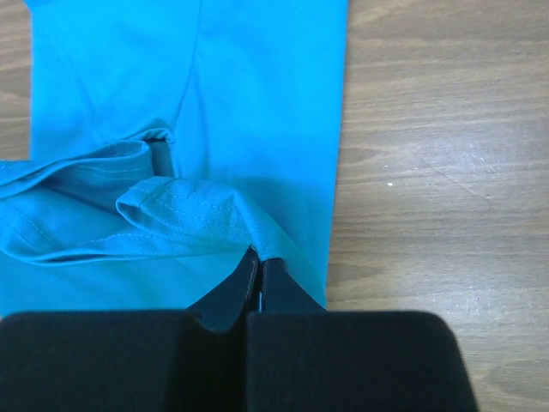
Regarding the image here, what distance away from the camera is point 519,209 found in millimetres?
189

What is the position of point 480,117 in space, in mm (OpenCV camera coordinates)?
(116, -51, 189)

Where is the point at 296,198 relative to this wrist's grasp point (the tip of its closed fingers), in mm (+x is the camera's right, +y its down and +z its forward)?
(18, -25, 60)

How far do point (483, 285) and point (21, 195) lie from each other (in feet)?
0.882

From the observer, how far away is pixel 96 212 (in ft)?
0.643

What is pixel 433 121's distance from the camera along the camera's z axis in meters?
0.195

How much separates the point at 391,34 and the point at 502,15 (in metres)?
0.058

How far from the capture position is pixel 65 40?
23.5 centimetres

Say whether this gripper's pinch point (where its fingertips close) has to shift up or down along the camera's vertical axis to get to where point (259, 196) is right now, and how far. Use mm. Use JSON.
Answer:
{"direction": "up", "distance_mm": 26}

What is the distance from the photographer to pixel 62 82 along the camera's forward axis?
240 mm

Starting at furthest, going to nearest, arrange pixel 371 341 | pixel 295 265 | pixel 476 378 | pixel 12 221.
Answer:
pixel 476 378 > pixel 12 221 > pixel 295 265 > pixel 371 341

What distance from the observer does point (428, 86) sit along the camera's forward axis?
19.4cm

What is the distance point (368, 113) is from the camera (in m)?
0.202

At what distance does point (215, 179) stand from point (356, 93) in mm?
102

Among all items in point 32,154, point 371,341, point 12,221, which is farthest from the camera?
point 32,154

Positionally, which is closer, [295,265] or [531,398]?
[295,265]

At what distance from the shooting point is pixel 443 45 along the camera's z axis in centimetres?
19.0

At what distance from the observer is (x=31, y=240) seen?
0.580 ft

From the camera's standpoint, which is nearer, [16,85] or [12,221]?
[12,221]

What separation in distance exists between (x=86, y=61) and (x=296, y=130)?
0.157 m

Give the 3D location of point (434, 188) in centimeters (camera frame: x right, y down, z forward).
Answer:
(9.3, -1.1, 19.8)

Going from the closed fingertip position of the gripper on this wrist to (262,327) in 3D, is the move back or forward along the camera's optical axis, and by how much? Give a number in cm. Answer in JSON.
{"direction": "back", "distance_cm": 11.5}

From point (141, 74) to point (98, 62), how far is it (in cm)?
3.7

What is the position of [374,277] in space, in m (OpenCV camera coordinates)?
(0.061, 0.044, 0.210)

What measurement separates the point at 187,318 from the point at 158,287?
0.182 m

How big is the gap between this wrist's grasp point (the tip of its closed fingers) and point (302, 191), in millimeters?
70

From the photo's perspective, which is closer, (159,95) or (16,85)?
(159,95)
